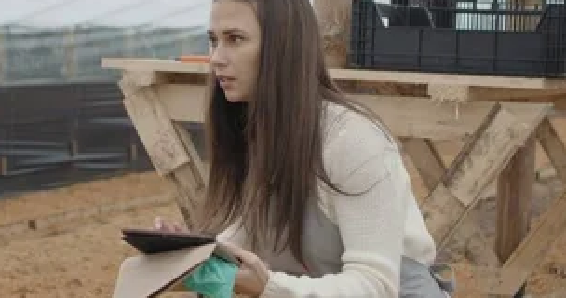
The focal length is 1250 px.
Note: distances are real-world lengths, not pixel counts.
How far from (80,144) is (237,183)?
11072 millimetres

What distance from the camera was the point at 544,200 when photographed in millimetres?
13569

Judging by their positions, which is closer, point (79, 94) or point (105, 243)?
point (105, 243)

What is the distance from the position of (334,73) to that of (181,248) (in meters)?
2.29

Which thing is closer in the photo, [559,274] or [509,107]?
[509,107]

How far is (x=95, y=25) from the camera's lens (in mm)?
13921

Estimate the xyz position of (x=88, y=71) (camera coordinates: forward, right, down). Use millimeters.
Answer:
(13973, -2191, -871)

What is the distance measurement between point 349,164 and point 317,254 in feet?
0.67

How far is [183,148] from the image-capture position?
4601 mm

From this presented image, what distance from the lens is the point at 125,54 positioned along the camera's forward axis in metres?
14.7

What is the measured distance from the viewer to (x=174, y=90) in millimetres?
4621

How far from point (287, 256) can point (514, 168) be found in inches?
171

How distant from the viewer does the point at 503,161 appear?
4.24 metres

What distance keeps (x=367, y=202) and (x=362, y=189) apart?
0.03 metres

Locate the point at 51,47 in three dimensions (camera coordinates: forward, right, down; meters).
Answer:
(13.27, -2.48, -1.09)

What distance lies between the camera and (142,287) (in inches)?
87.8

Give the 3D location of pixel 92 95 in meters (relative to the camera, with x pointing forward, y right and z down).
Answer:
(13.71, -2.11, -0.59)

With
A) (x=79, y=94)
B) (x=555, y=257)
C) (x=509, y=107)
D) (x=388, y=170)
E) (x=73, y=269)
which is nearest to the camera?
(x=388, y=170)

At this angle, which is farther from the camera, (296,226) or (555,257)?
(555,257)

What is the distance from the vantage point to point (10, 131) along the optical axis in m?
12.2

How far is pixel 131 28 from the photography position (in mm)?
14680

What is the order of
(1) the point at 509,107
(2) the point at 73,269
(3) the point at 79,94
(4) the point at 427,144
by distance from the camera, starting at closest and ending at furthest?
(1) the point at 509,107 → (4) the point at 427,144 → (2) the point at 73,269 → (3) the point at 79,94

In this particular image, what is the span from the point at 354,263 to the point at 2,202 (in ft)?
32.6
